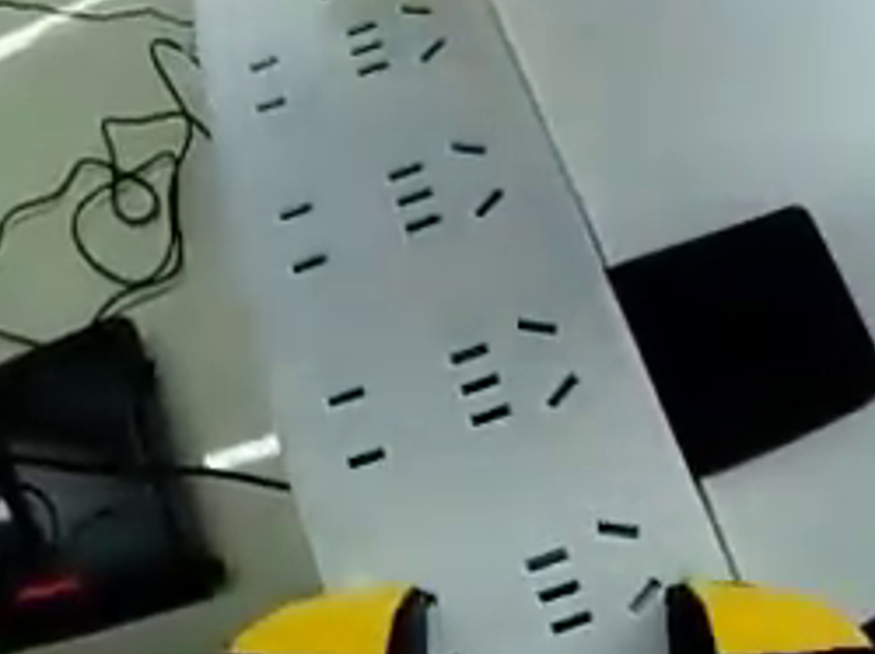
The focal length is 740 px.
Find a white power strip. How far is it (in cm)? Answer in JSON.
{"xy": [477, 445], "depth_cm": 13.5}
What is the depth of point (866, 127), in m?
0.188
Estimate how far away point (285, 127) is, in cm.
16.1
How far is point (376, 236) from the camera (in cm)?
15.1
